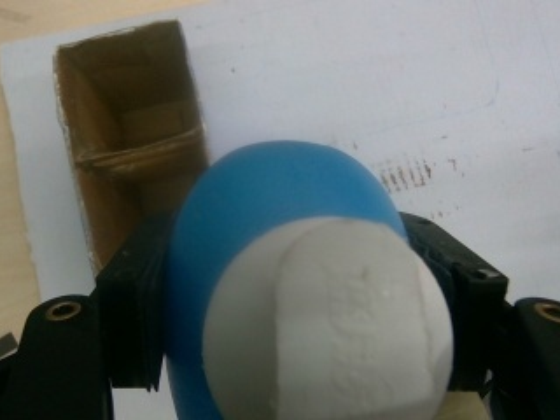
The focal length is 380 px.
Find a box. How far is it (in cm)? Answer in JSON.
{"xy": [128, 100], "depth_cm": 42.2}
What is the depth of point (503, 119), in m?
0.47
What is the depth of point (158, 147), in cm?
30.3
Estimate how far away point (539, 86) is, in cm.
47.4
